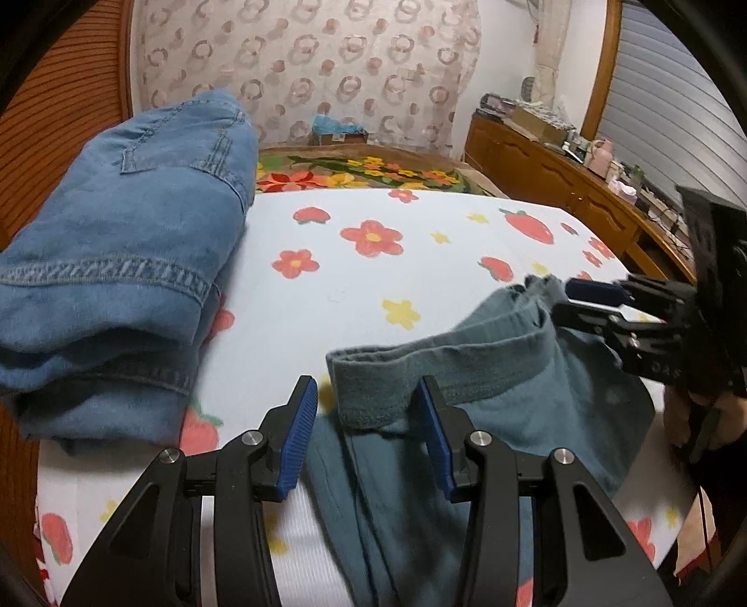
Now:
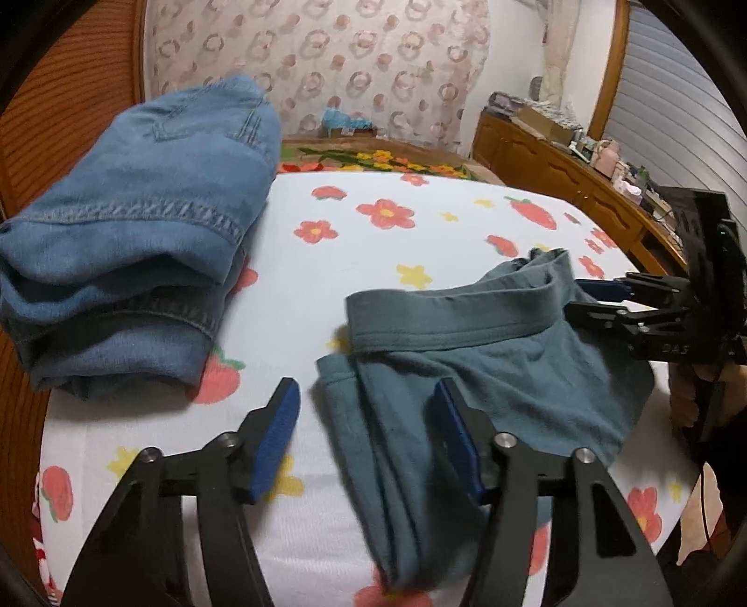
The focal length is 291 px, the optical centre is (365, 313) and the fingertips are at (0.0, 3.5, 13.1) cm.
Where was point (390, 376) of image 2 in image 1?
[377, 447]
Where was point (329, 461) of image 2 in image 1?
[311, 523]
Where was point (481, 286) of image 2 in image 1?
[475, 332]
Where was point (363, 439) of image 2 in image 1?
[346, 507]
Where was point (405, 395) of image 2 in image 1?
[390, 465]
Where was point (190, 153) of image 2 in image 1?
[153, 193]
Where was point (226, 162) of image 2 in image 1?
[189, 202]
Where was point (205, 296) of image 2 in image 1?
[174, 355]
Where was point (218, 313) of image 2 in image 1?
[192, 367]
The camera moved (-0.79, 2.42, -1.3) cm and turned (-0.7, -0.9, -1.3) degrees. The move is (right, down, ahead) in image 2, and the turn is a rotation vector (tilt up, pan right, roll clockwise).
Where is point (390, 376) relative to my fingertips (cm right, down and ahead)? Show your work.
Same point in image 1: (377, 447)
Lens distortion: too large to triangulate
Estimated depth ≈ 12.8 cm
Right of the camera = (x − centre x) × depth ÷ focal length = (390 − 365) × 12.8 ÷ 291 = 1.1 cm
Down from the camera = (y − centre y) × depth ÷ focal length = (376 − 313) × 12.8 ÷ 291 = 2.8 cm
Offset = (right, down, depth) − fingertips = (1.1, 2.8, 12.8) − (0.0, 3.5, 13.1) = (1.1, -0.7, -0.3) cm
Between the fingers? yes
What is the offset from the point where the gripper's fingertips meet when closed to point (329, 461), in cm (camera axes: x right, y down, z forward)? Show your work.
Same point in image 1: (311, 523)
Lens distortion: too large to triangulate
Estimated depth ≈ 11.5 cm
Right of the camera ≈ -1.6 cm
Down from the camera ≈ 6.5 cm
Offset = (right, down, depth) − fingertips = (-1.6, 6.5, 11.5) − (0.0, 3.5, 13.1) = (-1.6, 3.0, -1.6) cm
Between the fingers? no
